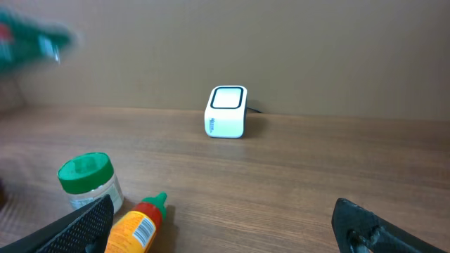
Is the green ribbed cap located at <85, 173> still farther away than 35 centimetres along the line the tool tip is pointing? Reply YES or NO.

NO

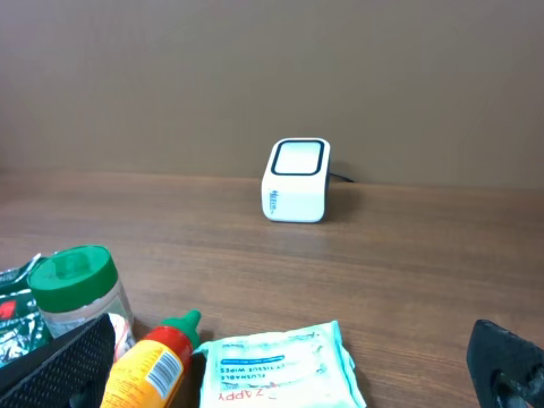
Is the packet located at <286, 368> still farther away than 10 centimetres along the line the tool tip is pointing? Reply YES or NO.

YES

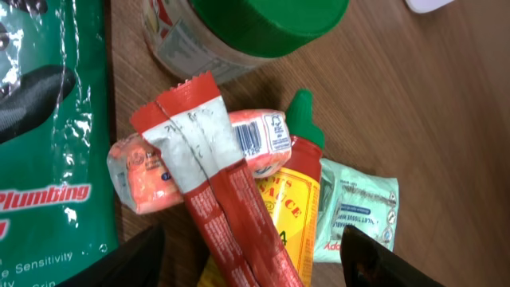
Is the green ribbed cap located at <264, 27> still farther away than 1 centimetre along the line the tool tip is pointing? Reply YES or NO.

YES

